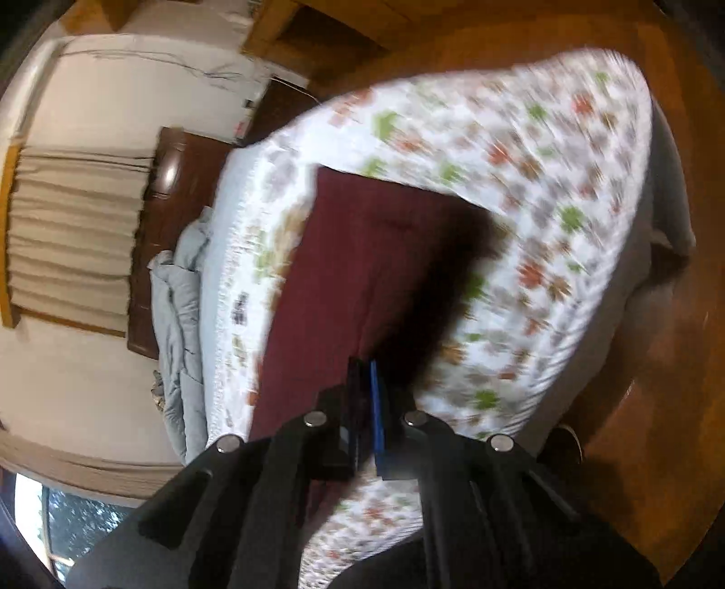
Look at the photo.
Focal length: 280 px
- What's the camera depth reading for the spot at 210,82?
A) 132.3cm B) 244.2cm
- A) 132.3cm
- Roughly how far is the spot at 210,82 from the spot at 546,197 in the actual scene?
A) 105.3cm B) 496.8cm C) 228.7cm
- C) 228.7cm
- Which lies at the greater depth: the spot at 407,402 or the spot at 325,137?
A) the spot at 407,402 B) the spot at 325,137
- B) the spot at 325,137
